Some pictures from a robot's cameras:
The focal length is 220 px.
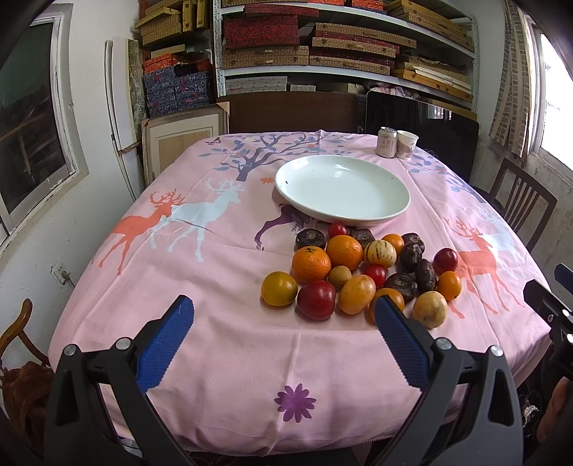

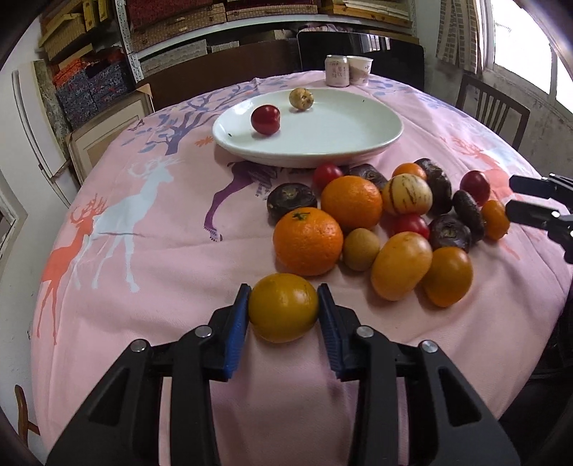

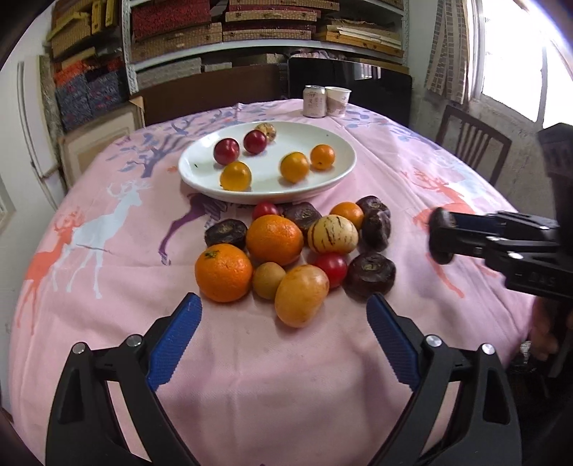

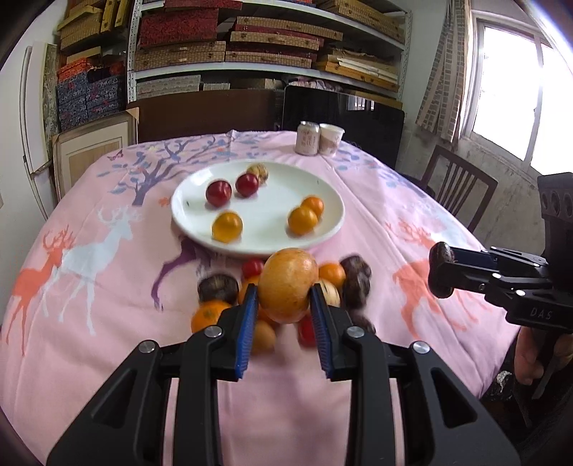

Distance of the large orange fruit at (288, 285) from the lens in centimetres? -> 11.3 cm
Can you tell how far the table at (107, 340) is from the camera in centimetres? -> 14.3 cm
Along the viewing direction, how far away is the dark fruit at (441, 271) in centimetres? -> 13.4 cm
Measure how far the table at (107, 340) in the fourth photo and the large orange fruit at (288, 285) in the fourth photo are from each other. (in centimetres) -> 19.0 cm
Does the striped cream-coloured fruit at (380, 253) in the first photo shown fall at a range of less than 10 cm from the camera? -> nope
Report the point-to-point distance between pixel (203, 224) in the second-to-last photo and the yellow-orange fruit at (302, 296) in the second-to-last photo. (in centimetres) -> 15.2 cm
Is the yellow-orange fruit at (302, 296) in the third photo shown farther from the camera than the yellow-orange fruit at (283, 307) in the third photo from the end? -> yep
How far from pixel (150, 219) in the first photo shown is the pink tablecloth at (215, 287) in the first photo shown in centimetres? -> 21.7 cm
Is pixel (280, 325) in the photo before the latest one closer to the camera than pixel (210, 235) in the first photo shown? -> yep
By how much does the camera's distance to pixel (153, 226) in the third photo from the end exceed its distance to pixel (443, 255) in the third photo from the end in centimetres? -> 8.6 cm
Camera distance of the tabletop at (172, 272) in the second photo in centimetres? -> 15.7 cm
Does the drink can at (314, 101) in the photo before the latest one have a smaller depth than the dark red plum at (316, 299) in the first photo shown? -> nope
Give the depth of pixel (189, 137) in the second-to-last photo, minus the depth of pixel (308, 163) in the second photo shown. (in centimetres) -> 24.7 cm
